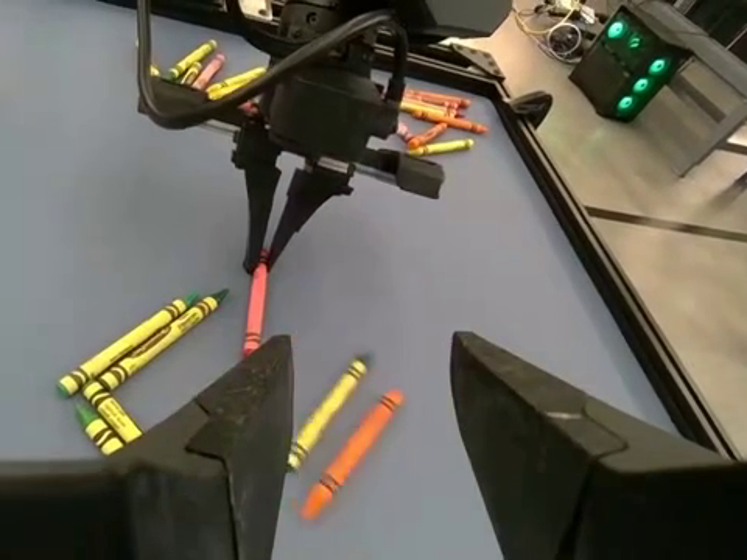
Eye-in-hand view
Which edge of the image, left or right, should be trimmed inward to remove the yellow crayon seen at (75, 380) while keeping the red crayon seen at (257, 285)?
left
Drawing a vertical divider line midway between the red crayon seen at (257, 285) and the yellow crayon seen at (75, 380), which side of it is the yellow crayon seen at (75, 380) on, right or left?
left
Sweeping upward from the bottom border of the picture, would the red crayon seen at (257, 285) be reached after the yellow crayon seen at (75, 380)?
yes
